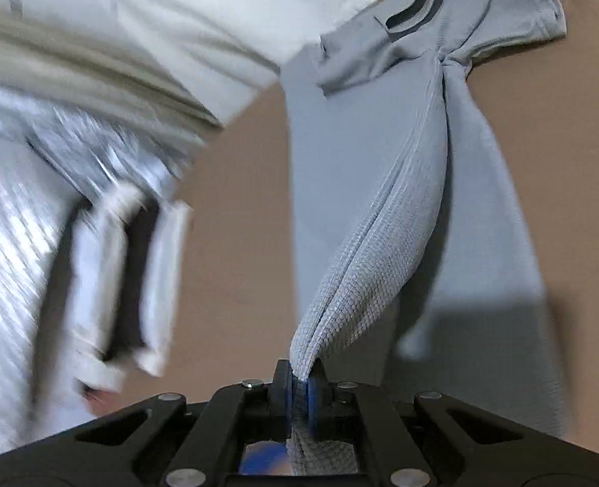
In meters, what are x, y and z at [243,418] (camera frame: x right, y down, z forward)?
(-0.014, 0.044, 0.087)

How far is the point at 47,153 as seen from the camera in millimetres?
1277

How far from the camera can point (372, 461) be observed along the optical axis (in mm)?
61

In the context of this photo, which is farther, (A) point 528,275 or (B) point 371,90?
(B) point 371,90

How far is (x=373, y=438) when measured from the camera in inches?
2.63

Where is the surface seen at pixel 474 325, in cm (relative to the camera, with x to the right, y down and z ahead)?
(11.4, 5.1, 22.2)

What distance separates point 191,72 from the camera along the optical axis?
0.93m

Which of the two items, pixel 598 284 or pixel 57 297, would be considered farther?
pixel 57 297

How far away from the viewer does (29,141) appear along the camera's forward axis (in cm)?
125.8

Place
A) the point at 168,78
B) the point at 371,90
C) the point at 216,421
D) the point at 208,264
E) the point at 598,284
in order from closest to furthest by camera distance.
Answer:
the point at 216,421, the point at 598,284, the point at 371,90, the point at 208,264, the point at 168,78

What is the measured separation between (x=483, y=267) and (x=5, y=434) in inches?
62.31

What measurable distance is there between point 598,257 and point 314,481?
0.22m

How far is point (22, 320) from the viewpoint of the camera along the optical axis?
1100 millimetres

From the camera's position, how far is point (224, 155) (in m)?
0.84

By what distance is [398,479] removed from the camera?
5.2 cm

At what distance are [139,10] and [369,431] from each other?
1.02 m

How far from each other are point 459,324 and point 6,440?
156.1 cm

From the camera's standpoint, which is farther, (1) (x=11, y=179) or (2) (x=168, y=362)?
(1) (x=11, y=179)

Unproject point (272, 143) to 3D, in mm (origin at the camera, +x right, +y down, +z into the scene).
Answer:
(-45, -170, 625)

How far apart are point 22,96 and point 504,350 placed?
1711 millimetres

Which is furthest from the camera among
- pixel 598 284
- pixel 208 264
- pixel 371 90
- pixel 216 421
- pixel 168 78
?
pixel 168 78

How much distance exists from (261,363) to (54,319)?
1.13 meters

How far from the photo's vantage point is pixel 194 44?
831 mm
